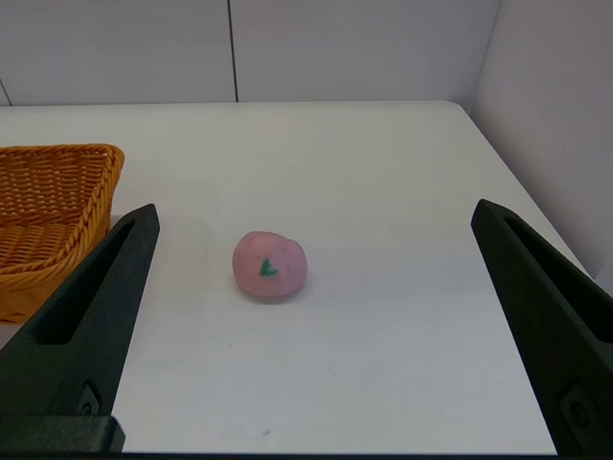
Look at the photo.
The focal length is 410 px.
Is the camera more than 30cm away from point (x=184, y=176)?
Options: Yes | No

Yes

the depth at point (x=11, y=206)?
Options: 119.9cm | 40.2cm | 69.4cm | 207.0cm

40.2cm

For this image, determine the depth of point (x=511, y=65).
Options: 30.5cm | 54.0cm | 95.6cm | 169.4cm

54.0cm

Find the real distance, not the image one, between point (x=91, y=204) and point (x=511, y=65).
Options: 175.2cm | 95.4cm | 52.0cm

52.0cm

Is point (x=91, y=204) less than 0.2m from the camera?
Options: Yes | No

No

